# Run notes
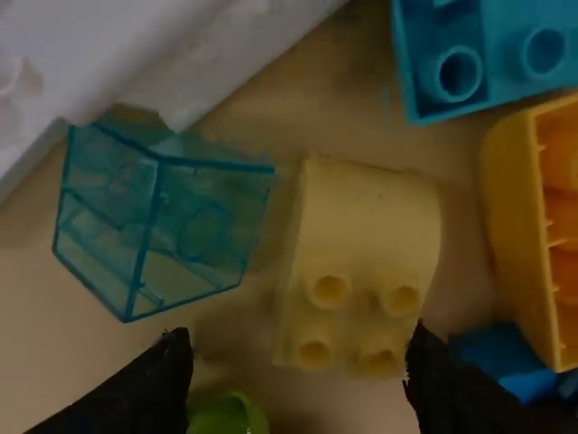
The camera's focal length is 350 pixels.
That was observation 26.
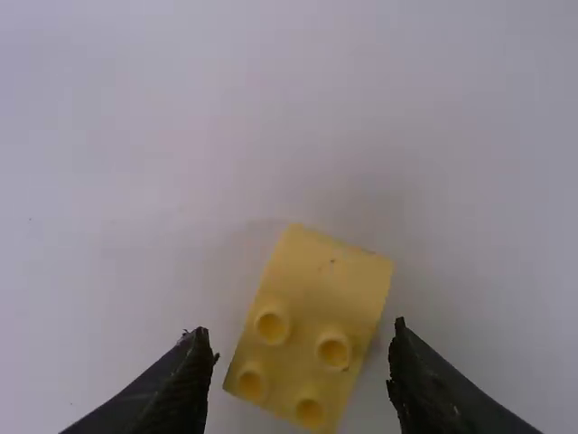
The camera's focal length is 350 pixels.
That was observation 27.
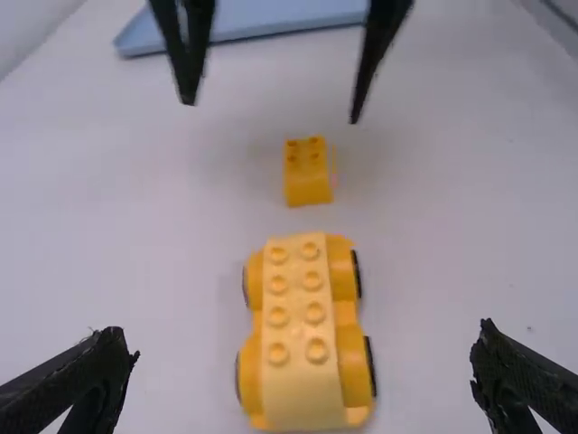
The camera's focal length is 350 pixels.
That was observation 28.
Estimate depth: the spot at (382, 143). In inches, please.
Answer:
Around 10.8 inches.
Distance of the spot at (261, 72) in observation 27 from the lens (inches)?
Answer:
Depth: 4.4 inches.
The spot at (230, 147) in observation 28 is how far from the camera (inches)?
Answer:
11.9 inches from the camera.
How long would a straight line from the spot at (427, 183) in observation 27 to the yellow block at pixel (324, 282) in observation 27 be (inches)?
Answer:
1.7 inches
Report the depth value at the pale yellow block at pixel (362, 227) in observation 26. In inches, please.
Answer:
That's 2.9 inches.
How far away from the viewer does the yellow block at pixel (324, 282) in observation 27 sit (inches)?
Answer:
The yellow block at pixel (324, 282) in observation 27 sits about 3.4 inches away.
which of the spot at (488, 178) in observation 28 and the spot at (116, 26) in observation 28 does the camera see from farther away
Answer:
The spot at (116, 26) in observation 28.
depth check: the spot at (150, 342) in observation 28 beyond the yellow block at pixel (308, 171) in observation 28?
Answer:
no
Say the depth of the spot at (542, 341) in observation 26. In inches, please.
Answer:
Estimated at 3.2 inches.
